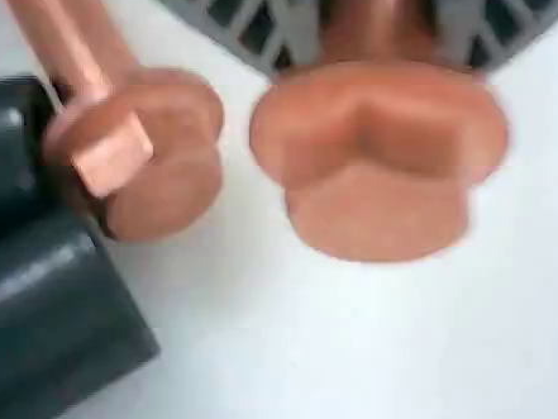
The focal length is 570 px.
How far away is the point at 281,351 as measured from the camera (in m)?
0.184

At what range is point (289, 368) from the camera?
18.7cm

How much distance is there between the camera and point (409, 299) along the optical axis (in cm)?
18.0

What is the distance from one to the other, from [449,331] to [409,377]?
2.1 cm

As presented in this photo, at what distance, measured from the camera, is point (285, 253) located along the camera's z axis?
0.562 ft

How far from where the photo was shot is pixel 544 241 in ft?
0.575

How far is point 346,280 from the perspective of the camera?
6.95 inches

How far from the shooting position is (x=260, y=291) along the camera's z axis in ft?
0.576

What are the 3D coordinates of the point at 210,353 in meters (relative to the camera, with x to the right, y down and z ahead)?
(-0.022, 0.046, 0.183)

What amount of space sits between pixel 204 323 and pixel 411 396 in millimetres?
73

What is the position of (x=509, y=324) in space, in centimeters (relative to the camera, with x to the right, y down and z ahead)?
(7.1, 3.6, 18.6)

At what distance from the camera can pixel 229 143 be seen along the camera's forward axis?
0.516ft

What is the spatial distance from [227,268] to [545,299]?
0.321 ft

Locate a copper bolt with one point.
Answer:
(378, 162)
